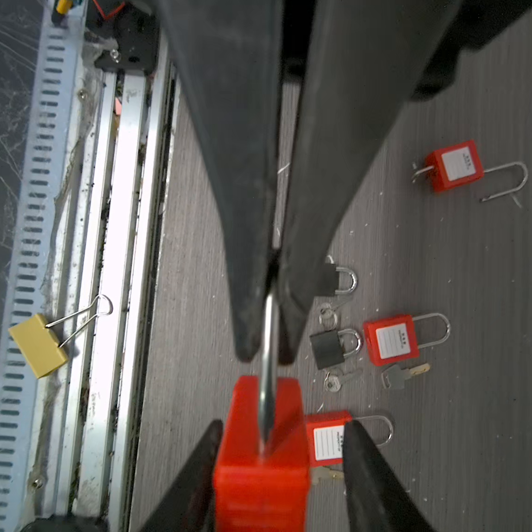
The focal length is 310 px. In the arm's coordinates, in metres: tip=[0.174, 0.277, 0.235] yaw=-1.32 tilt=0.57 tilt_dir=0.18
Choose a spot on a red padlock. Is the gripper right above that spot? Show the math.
Red padlock: at (261, 452)
Spot straight below the gripper: (283, 434)
Offset right in the picture ≈ -0.006 m
Offset up in the picture ≈ 0.006 m (measured parallel to the ground, though from here the point appears below the landing spot)
Picture right, in the arm's axes = (cos(yaw), sin(yaw)) = (cos(-1.32), sin(-1.32)) = (0.248, -0.969)
Picture up, in the arm's axes = (-sin(yaw), cos(yaw)) = (0.969, 0.248)
Move = offset right × picture right + offset up × picture up = -0.006 × (0.248, -0.969) + 0.006 × (0.969, 0.248) = (0.004, 0.007) m
Goal = tip + move = (0.174, 0.277) + (0.004, 0.007) = (0.178, 0.284) m
Distance to move = √(0.004² + 0.007²) = 0.008 m
Lined up (within 0.02 m)? 0.008 < 0.02, so yes
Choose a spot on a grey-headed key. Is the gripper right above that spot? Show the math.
Grey-headed key: at (403, 374)
Spot straight below the gripper: (283, 434)
Offset right in the picture ≈ 0.134 m
Offset up in the picture ≈ -0.041 m (measured parallel to the ground, though from here the point appears above the landing spot)
Picture right, in the arm's axes = (cos(yaw), sin(yaw)) = (cos(-1.32), sin(-1.32)) = (0.248, -0.969)
Picture up, in the arm's axes = (-sin(yaw), cos(yaw)) = (0.969, 0.248)
Move = offset right × picture right + offset up × picture up = 0.134 × (0.248, -0.969) + (-0.041) × (0.969, 0.248) = (-0.006, -0.140) m
Goal = tip + move = (0.174, 0.277) + (-0.006, -0.140) = (0.168, 0.137) m
Distance to move = √((-0.006)² + (-0.140)²) = 0.140 m
Lined up (within 0.02 m)? 0.140 ≥ 0.02, so no
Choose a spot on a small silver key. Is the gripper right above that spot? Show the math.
Small silver key: at (336, 380)
Spot straight below the gripper: (283, 434)
Offset right in the picture ≈ 0.064 m
Offset up in the picture ≈ -0.044 m (measured parallel to the ground, though from here the point appears above the landing spot)
Picture right, in the arm's axes = (cos(yaw), sin(yaw)) = (cos(-1.32), sin(-1.32)) = (0.248, -0.969)
Picture up, in the arm's axes = (-sin(yaw), cos(yaw)) = (0.969, 0.248)
Move = offset right × picture right + offset up × picture up = 0.064 × (0.248, -0.969) + (-0.044) × (0.969, 0.248) = (-0.027, -0.073) m
Goal = tip + move = (0.174, 0.277) + (-0.027, -0.073) = (0.147, 0.204) m
Distance to move = √((-0.027)² + (-0.073)²) = 0.078 m
Lined up (within 0.02 m)? 0.078 ≥ 0.02, so no
